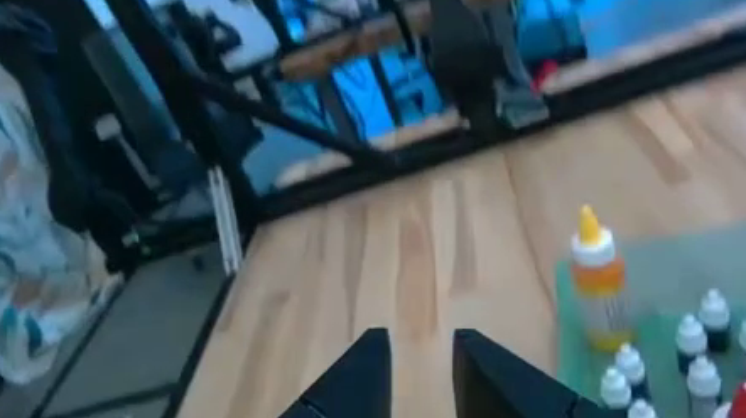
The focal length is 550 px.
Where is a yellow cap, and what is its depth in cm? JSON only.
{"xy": [589, 223], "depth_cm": 35.5}
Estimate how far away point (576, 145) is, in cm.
65.5
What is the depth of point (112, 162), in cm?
245.3
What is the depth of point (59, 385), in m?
2.391
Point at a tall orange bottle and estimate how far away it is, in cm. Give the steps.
Position in the image: (596, 268)
Edge pixels: (573, 281), (625, 275)
Size in the image = sqrt((625 - 573)^2 + (281 - 275)^2) = 52 px
Physical size ≈ 3.3 cm
Distance = focal length * physical size / size in the image = 550 * 3.3 / 52 = 34.9 cm
